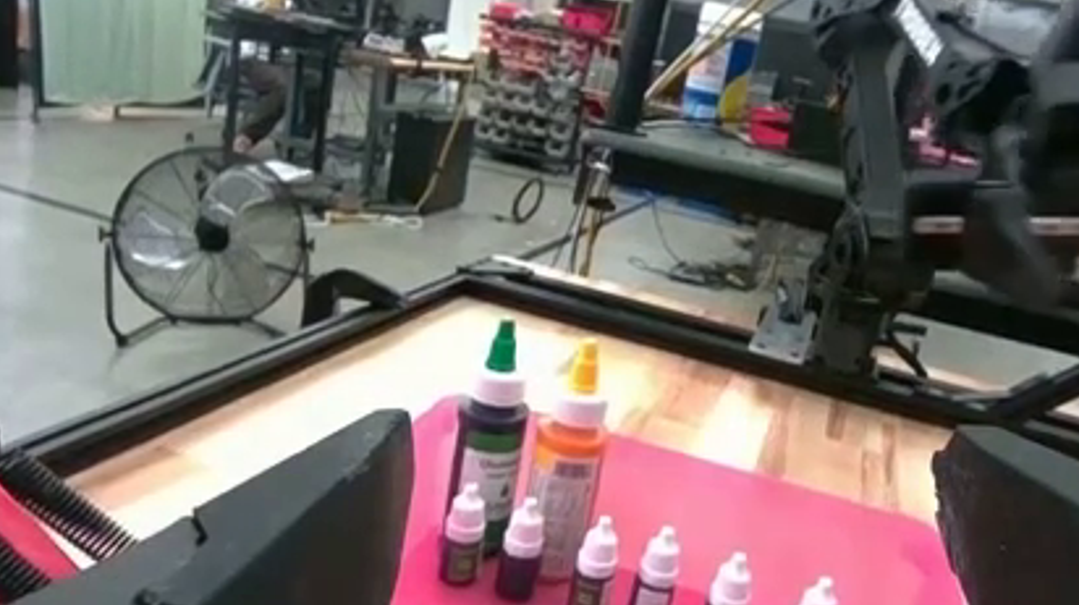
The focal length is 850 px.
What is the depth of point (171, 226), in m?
2.53
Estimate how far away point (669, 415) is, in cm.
74.7
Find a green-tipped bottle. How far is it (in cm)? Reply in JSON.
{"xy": [491, 409], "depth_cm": 43.0}
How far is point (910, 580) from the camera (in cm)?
42.8
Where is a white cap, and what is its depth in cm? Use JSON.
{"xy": [595, 559], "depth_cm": 41.7}
